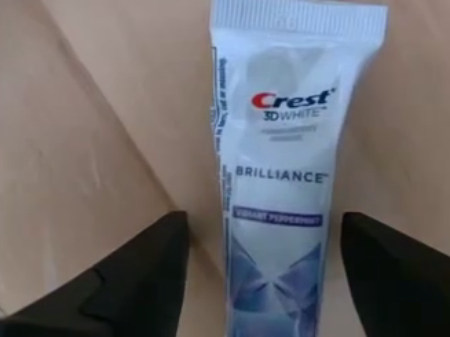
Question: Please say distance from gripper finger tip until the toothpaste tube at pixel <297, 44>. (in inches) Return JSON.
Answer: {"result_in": 1.8}

